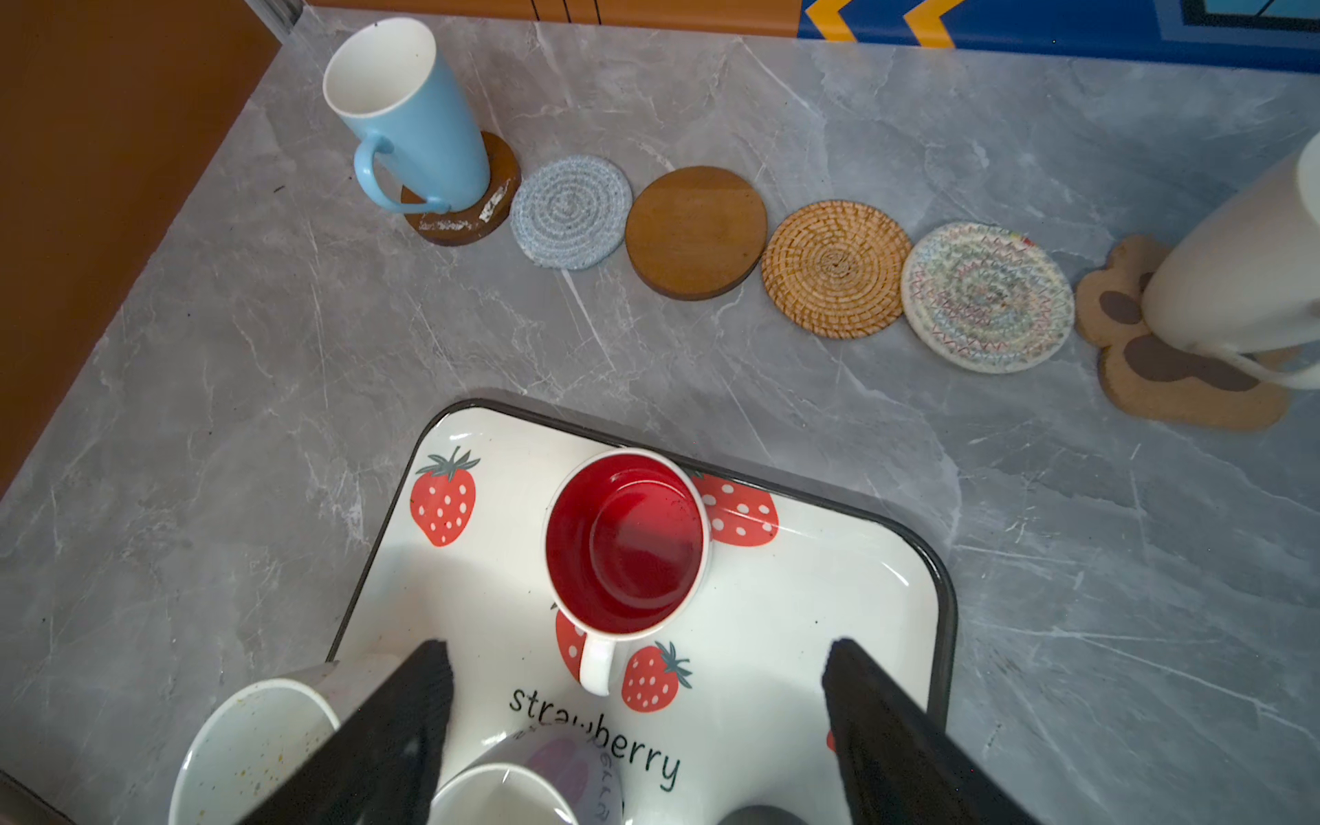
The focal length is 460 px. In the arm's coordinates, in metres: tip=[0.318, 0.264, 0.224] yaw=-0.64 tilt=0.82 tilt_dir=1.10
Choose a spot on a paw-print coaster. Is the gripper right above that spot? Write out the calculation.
Paw-print coaster: at (1185, 385)
Spot straight below the gripper: (687, 613)
Gap right in the picture ~ 0.298 m
Gap up in the picture ~ 0.114 m
Picture right, in the arm's axes = (cos(yaw), sin(yaw)) = (cos(-0.64), sin(-0.64)) = (0.802, -0.597)
Picture up, in the arm's axes = (-sin(yaw), cos(yaw)) = (0.597, 0.802)
Move = gap right * picture right + gap up * picture up = 0.298 * (0.802, -0.597) + 0.114 * (0.597, 0.802) = (0.307, -0.086) m
Target = tip + move = (0.318, 0.264) + (0.307, -0.086) = (0.625, 0.178) m
Distance to move = sqrt(0.307**2 + (-0.086)**2) = 0.319 m
Lined up (within 0.02 m)? 0.319 >= 0.02, so no
